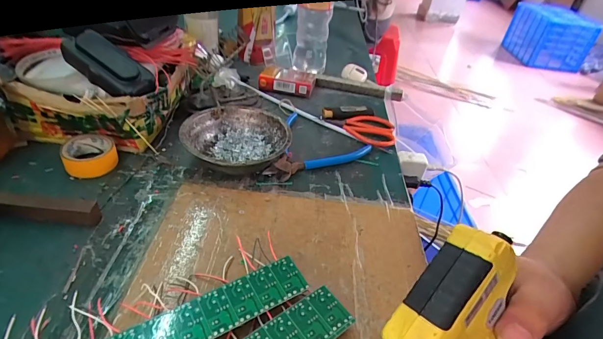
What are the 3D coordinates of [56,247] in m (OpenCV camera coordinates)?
(-0.219, 0.069, 0.316)

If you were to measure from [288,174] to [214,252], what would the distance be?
13.7 centimetres

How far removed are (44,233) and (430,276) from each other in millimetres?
334

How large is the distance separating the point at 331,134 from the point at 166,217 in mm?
261

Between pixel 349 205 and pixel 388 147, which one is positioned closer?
pixel 349 205

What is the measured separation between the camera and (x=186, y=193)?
0.383 m

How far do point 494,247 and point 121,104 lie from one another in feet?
1.273

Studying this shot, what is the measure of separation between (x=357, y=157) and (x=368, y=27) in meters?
1.646

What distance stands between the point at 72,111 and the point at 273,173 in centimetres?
23.5

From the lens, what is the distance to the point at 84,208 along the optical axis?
0.328 m

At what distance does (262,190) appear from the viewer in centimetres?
40.3

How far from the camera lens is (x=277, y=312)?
0.274 metres

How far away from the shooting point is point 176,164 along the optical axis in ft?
1.381

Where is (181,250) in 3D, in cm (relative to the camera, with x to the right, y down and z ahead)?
(-11.0, 7.4, 32.3)

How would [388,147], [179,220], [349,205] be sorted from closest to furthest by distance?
[179,220] < [349,205] < [388,147]

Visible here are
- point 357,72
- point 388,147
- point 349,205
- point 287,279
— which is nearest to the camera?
point 287,279

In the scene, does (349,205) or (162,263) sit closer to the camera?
(162,263)

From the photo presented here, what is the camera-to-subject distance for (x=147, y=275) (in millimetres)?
300

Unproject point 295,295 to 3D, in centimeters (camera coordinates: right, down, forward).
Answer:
(-0.4, 10.0, 28.1)

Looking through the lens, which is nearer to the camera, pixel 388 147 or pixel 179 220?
pixel 179 220

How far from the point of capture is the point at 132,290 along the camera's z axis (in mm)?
287

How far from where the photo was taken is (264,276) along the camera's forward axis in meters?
0.291

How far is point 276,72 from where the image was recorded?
0.643 m
